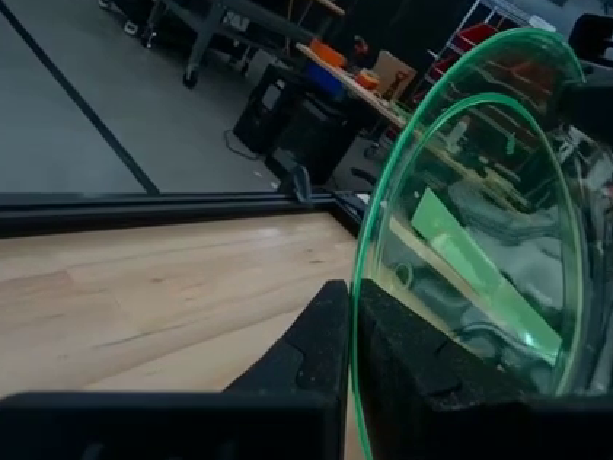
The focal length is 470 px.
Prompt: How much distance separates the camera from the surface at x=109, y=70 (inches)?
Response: approx. 119.7 in

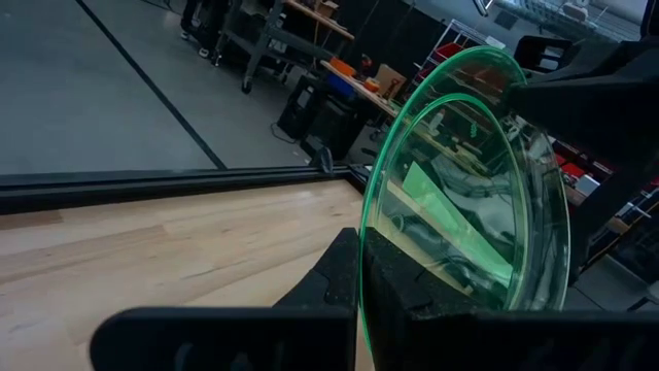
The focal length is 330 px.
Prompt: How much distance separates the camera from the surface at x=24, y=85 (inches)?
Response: approx. 72.5 in

